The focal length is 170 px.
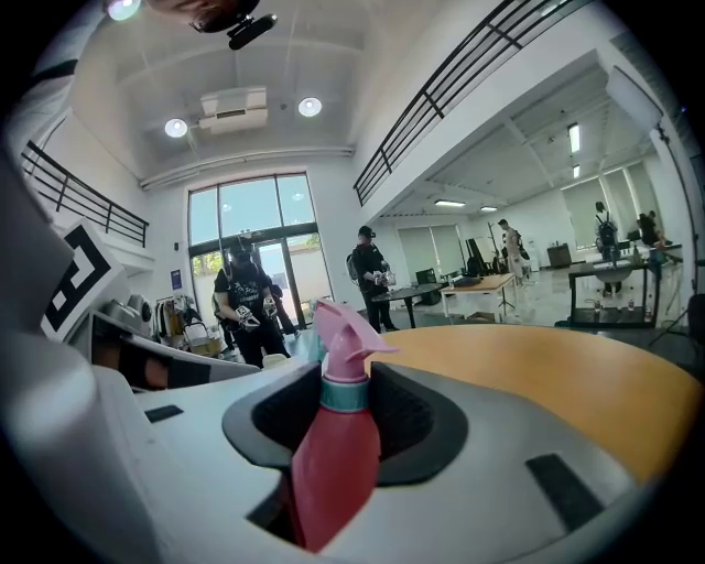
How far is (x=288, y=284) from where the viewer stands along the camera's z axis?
3.722 metres

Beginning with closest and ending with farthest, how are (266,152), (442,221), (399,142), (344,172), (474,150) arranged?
(474,150) → (399,142) → (266,152) → (344,172) → (442,221)

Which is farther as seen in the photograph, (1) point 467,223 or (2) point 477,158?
(1) point 467,223

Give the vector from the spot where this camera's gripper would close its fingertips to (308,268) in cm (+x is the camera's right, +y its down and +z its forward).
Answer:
(-95.2, -38.5, 378.5)

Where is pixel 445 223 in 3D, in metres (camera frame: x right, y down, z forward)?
(3.267, -2.008, 5.022)

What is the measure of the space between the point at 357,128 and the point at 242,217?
139.73 inches

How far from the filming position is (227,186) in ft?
11.041

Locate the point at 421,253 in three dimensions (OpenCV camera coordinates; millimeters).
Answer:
(2124, -834, 4645)

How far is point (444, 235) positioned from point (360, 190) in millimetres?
3157

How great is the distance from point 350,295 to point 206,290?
11.204ft

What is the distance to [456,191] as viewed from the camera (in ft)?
10.093

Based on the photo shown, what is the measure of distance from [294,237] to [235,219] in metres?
1.551

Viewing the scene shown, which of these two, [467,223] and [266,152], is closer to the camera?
[266,152]

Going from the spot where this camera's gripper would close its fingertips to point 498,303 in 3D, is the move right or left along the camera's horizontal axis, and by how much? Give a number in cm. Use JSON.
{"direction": "right", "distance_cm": 281.9}

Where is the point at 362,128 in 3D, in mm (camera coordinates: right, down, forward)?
(331, -3711, 3163)

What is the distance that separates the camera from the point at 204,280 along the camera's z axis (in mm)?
3151

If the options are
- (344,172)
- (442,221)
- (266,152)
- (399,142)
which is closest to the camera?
(399,142)

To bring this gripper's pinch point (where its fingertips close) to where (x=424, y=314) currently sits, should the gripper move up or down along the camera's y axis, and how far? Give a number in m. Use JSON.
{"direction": "down", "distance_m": 0.588}

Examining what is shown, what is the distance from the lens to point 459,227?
16.990ft

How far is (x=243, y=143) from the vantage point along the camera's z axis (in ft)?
9.587

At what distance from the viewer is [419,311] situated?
341.3cm

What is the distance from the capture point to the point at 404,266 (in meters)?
4.382

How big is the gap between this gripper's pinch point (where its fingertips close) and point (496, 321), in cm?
249.3

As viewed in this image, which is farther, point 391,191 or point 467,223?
point 467,223

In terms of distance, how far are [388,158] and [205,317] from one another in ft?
16.868

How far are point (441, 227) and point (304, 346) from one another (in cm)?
530.9

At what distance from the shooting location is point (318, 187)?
3.868 meters
